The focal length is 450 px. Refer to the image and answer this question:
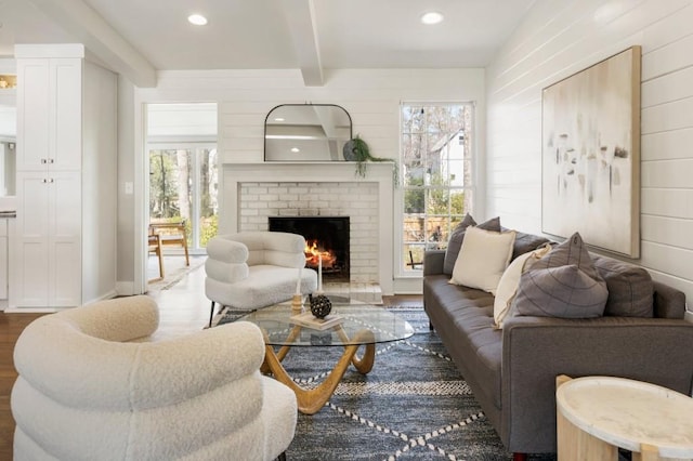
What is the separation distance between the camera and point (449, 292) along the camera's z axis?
3.02m

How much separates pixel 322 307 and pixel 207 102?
3324mm

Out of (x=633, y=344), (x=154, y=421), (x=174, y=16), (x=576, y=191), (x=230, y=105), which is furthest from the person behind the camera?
(x=230, y=105)

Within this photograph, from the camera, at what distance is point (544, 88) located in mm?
3379

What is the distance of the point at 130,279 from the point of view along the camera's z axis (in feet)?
16.3

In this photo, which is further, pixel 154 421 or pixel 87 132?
pixel 87 132

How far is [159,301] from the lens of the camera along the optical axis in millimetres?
4742

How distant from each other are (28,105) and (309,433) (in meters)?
4.08

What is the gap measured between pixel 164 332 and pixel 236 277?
2.49 ft

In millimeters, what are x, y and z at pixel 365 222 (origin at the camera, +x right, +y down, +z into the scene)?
(211, -91, 4996)

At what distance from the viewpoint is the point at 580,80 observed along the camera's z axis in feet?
9.19

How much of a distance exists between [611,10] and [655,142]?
89 cm

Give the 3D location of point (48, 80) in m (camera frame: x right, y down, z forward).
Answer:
(-2.78, -1.40, 4.18)

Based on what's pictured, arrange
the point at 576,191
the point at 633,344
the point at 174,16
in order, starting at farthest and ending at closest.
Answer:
the point at 174,16 → the point at 576,191 → the point at 633,344

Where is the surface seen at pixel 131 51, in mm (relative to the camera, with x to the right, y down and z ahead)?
(-2057, -1715, 4285)

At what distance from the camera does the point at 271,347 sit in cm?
236

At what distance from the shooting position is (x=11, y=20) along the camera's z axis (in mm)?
3639

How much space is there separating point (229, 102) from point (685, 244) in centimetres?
429

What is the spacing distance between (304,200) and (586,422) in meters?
3.94

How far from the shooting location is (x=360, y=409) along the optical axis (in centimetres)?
230

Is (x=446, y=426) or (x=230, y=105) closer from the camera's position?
(x=446, y=426)

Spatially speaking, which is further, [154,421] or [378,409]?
[378,409]

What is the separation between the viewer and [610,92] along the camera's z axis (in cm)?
247
